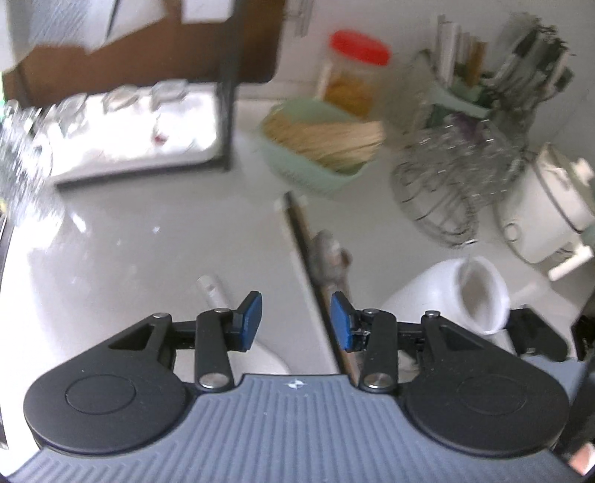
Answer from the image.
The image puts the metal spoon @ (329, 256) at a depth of 0.29 metres.
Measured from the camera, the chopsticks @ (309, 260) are 0.31 metres away.
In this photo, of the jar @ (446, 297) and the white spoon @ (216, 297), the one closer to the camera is the jar.
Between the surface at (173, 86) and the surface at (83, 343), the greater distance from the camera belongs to the surface at (173, 86).
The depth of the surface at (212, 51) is 0.28 metres.
